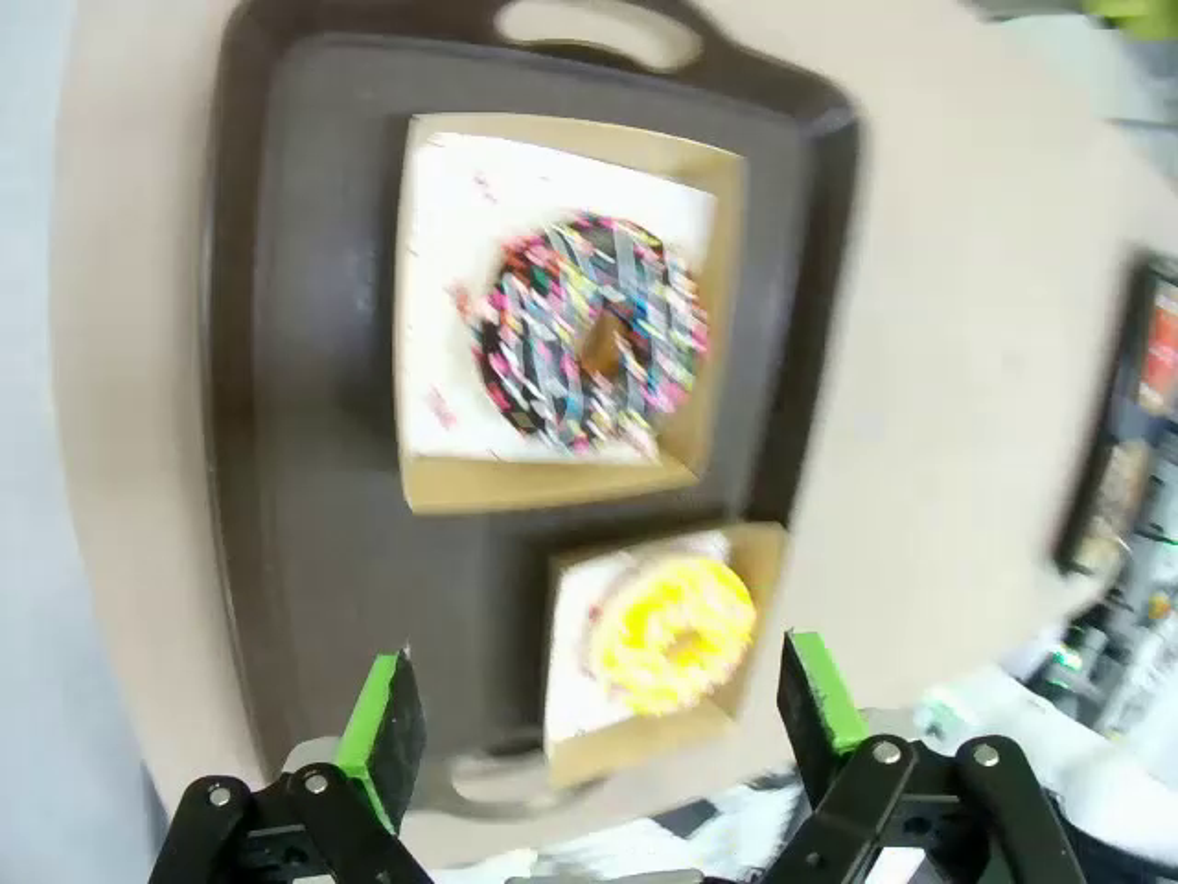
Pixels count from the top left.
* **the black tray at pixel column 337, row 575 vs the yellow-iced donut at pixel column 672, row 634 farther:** The yellow-iced donut
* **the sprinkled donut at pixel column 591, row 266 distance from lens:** 23.7 centimeters
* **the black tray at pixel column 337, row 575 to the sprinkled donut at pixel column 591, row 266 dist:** 17.2 centimeters
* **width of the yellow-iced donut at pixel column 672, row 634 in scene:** 8.9 centimeters
